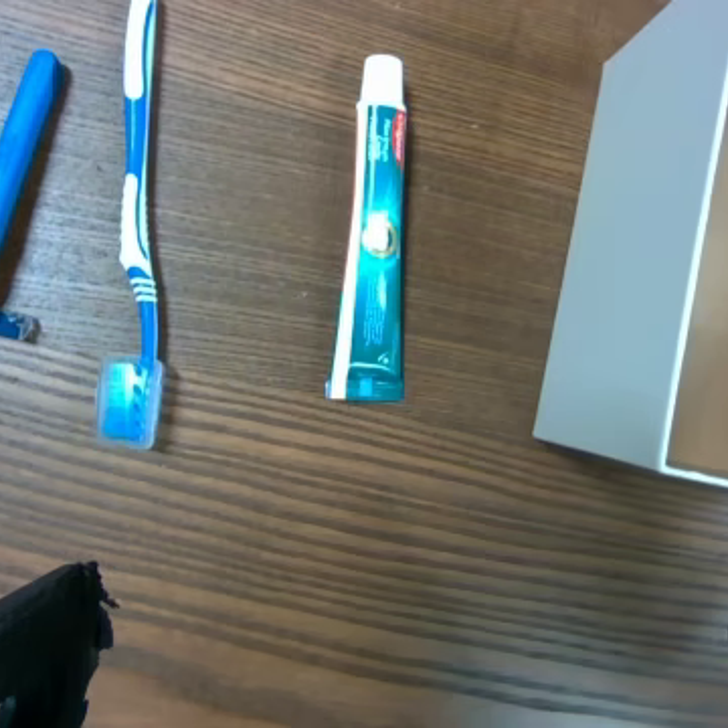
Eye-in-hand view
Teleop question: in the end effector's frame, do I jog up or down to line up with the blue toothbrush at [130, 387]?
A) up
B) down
B
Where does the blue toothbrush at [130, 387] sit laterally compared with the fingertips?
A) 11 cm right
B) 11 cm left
B
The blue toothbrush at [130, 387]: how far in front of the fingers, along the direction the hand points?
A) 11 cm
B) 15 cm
B
